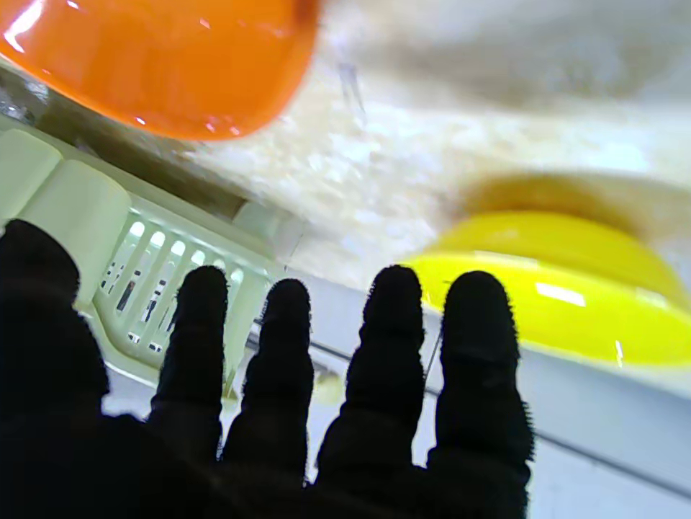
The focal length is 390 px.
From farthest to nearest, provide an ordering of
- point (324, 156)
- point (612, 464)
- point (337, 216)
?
point (612, 464)
point (337, 216)
point (324, 156)

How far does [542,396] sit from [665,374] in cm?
12.4

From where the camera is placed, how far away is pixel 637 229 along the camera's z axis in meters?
0.21

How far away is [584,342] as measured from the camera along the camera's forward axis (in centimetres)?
26.6

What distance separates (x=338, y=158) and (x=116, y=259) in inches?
8.24

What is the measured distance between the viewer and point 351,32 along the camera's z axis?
0.16m

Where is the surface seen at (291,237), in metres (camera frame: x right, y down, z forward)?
(-0.063, -0.025, 0.445)

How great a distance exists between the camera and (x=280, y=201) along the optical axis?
350 mm

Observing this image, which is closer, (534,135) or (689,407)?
(534,135)

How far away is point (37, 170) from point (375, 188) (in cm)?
24.3

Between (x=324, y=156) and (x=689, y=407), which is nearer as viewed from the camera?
(x=324, y=156)

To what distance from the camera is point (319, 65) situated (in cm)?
17.9

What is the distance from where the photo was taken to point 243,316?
36.6 cm

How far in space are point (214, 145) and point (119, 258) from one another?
12.9 centimetres

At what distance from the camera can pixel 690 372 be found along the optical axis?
369 millimetres

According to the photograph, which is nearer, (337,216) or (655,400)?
(337,216)

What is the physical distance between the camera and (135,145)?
1.169 feet

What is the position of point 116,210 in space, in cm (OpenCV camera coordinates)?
(-18.0, -3.9, 28.6)

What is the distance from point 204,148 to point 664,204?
27.9 centimetres

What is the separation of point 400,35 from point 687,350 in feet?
0.64

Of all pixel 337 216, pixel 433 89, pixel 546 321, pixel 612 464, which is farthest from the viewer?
pixel 612 464

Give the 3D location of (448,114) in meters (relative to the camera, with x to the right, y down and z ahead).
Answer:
(0.043, -0.063, 0.182)

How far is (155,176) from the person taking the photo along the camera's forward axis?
41.7 centimetres
